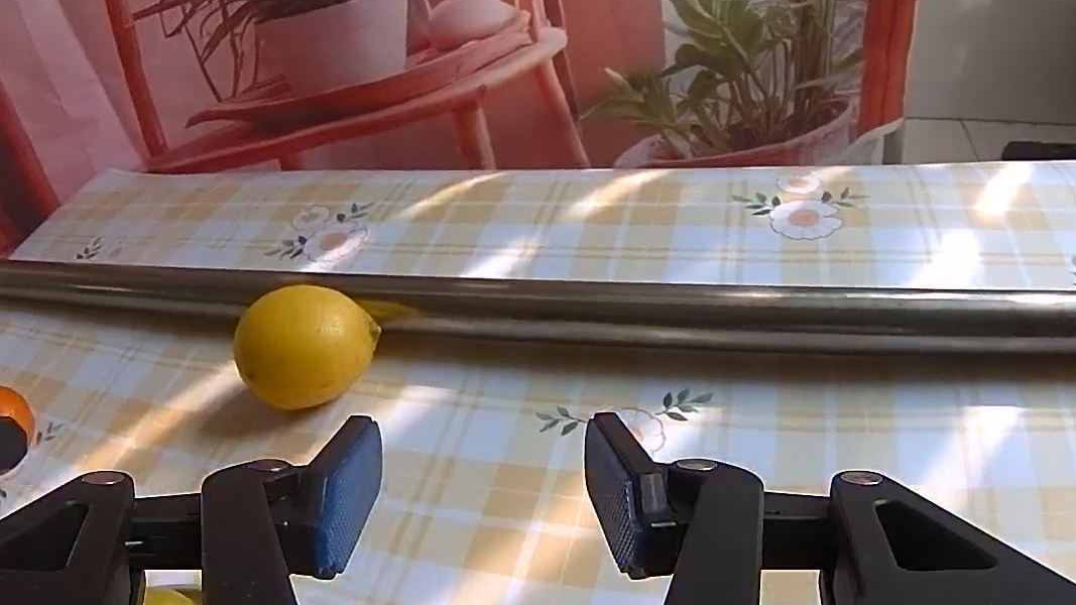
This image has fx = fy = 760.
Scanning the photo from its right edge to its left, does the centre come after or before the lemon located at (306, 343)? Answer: Before.
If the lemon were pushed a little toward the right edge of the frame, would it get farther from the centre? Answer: No.
